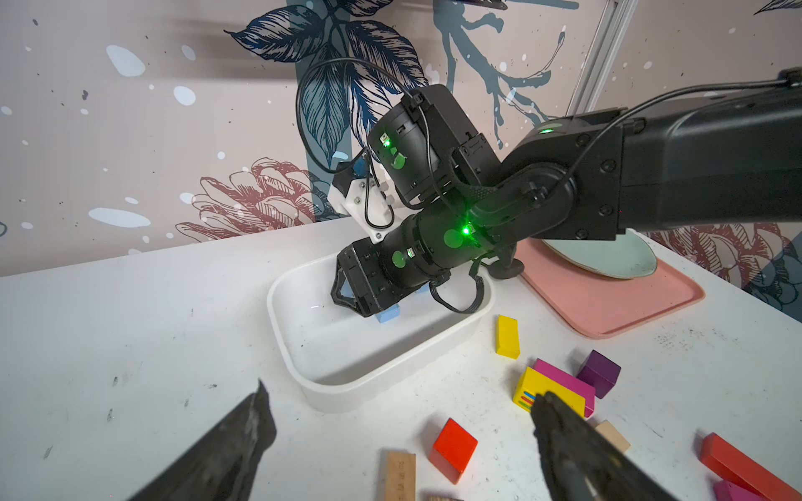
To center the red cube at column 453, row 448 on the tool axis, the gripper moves 1.8 inches right and 6.4 inches down.
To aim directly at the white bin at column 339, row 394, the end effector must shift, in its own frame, down.
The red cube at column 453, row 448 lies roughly 7.2 inches from the fingertips.
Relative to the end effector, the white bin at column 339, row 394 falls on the left.
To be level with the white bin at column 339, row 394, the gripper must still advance 3.8 inches.
